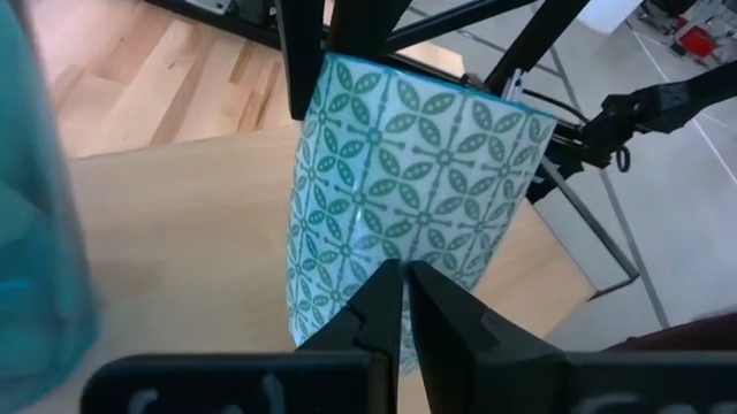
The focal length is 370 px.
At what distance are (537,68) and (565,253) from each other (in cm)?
312.2

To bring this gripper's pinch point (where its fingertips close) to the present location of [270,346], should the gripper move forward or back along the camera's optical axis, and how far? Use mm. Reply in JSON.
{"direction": "forward", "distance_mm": 61}

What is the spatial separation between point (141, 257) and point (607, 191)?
9.072 feet

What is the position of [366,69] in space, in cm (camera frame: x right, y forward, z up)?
(-0.1, 9.6, 3.7)

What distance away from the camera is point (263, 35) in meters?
0.501

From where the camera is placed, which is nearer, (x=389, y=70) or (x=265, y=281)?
(x=389, y=70)

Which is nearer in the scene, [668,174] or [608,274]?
[608,274]

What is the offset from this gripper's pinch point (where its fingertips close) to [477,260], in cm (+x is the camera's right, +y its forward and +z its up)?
(2.3, 0.7, 0.4)

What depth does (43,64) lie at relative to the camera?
0.369m

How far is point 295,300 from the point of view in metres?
0.141

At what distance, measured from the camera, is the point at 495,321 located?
6.8 centimetres

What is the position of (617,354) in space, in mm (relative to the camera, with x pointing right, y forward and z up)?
(24, 36, -14)

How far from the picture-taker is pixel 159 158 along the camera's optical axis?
7.95 inches

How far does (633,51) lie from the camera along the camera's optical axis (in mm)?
4342

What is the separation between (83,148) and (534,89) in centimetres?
291.1

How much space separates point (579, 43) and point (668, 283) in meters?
2.738

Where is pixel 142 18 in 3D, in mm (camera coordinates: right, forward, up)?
(-281, 452, 236)

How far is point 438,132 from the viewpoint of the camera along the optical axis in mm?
96

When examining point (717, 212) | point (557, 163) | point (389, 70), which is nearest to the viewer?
point (389, 70)

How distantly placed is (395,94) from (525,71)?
0.521m

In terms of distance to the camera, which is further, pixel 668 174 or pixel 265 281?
pixel 668 174

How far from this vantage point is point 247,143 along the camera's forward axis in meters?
0.230

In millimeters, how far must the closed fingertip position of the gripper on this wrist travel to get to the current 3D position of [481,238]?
26

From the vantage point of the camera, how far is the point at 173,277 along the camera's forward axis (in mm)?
172

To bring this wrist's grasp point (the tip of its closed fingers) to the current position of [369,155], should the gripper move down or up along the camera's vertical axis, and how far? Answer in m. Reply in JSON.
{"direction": "up", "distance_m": 0.034}

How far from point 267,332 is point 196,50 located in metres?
0.420

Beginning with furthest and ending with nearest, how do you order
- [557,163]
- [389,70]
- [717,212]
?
[717,212] > [557,163] > [389,70]
